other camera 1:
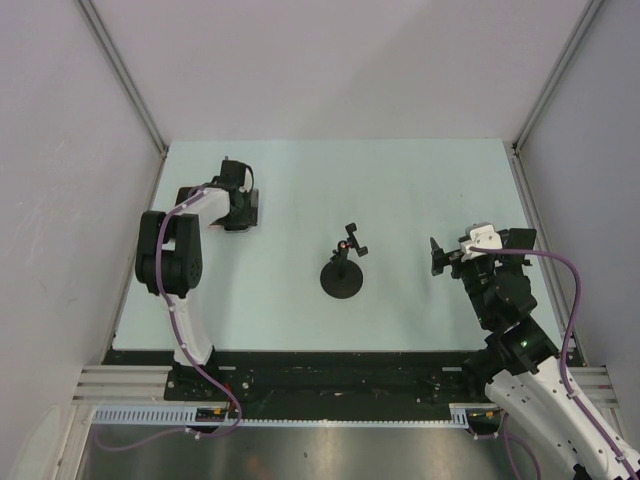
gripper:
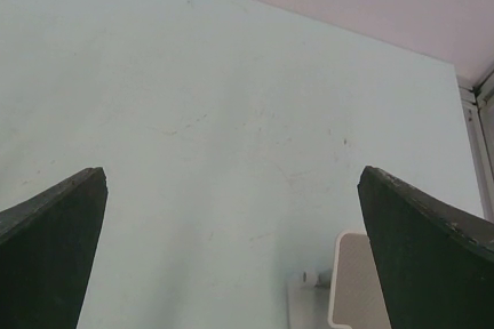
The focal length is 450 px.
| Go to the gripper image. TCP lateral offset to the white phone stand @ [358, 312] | 8.7 cm right |
